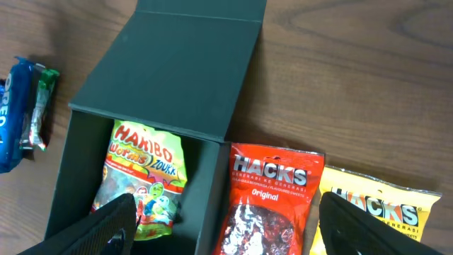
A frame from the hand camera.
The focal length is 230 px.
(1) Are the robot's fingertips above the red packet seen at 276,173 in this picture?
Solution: No.
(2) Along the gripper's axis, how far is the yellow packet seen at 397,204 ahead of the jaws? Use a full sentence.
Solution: Depth-wise, along the approach, the yellow packet seen at 397,204 lies in front of the fingers by 12.4 centimetres.
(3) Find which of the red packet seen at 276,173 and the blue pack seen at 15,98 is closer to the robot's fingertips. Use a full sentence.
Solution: Of the blue pack seen at 15,98 and the red packet seen at 276,173, the fingertips are closer to the red packet.
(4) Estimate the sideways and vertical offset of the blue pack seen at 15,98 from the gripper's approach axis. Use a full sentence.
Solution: The alignment correction needed for the blue pack seen at 15,98 in the gripper's frame is 33.2 centimetres left and 3.7 centimetres down.
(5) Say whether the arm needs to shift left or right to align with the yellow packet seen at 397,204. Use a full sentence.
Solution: To bring the tool in line with the yellow packet seen at 397,204, nudge it right.
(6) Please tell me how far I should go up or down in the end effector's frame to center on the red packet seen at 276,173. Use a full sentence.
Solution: For the arm to point straight at the red packet seen at 276,173, its up/down shift in the tool frame is 9.6 centimetres down.
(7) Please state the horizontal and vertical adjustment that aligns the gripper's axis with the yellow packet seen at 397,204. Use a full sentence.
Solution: To line the gripper up with the yellow packet seen at 397,204 in its own frame, it should move 19.1 centimetres right and 11.2 centimetres down.
